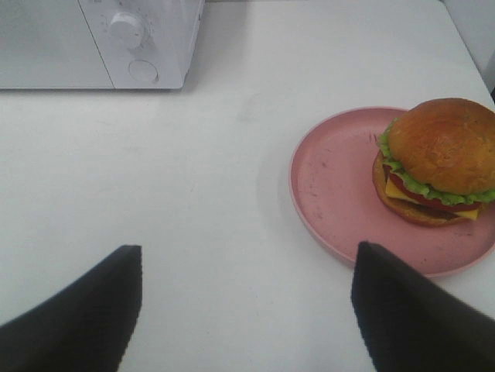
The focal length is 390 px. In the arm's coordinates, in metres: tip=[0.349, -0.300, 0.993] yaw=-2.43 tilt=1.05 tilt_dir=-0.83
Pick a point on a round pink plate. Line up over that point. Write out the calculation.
Round pink plate: pixel (340, 190)
Where the gripper would land: below the picture
Offset right in the picture ~ 0.093 m
Offset up in the picture ~ 0.192 m
Picture right, in the arm's axes = (cos(yaw), sin(yaw)) = (cos(-2.43), sin(-2.43)) = (-0.757, -0.653)
Picture up, in the arm's axes = (-sin(yaw), cos(yaw)) = (0.653, -0.757)
Move = offset right * picture right + offset up * picture up = 0.093 * (-0.757, -0.653) + 0.192 * (0.653, -0.757) = (0.055, -0.206) m
Target = tip + move = (0.349, -0.300) + (0.055, -0.206) = (0.404, -0.506) m
Distance to move = sqrt(0.055**2 + (-0.206)**2) = 0.213 m
Lined up before the move (within 0.02 m)? 0.213 >= 0.02, so no
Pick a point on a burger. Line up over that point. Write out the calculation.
Burger: pixel (437, 159)
Where the gripper would land: below the picture
Offset right in the picture ~ 0.158 m
Offset up in the picture ~ 0.163 m
Picture right, in the arm's axes = (cos(yaw), sin(yaw)) = (cos(-2.43), sin(-2.43)) = (-0.757, -0.653)
Picture up, in the arm's axes = (-sin(yaw), cos(yaw)) = (0.653, -0.757)
Move = offset right * picture right + offset up * picture up = 0.158 * (-0.757, -0.653) + 0.163 * (0.653, -0.757) = (-0.013, -0.227) m
Target = tip + move = (0.349, -0.300) + (-0.013, -0.227) = (0.336, -0.527) m
Distance to move = sqrt((-0.013)**2 + (-0.227)**2) = 0.227 m
Lined up before the move (within 0.02 m)? 0.227 >= 0.02, so no
